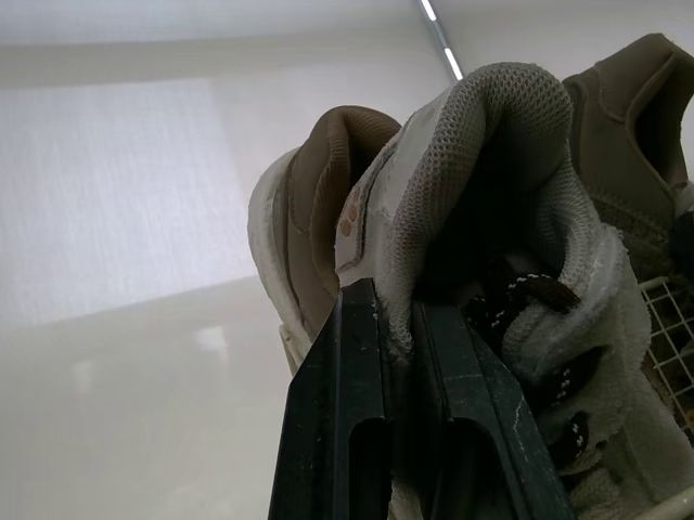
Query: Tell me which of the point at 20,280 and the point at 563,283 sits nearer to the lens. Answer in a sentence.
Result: Measured from the camera, the closer of the point at 20,280 and the point at 563,283 is the point at 563,283.
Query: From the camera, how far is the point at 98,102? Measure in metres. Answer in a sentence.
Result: The depth of the point at 98,102 is 0.669 m.
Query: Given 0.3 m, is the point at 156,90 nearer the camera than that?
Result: No
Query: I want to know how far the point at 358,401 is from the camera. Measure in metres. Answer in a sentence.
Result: The estimated depth of the point at 358,401 from the camera is 0.063 m.
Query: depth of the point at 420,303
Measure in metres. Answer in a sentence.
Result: The photo places the point at 420,303 at a depth of 0.080 m.
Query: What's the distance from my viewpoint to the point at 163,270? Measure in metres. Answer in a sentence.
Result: In camera coordinates, the point at 163,270 has a depth of 0.638 m.
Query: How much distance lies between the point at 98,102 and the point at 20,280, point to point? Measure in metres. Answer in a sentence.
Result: The Euclidean distance from the point at 98,102 to the point at 20,280 measures 0.296 m.
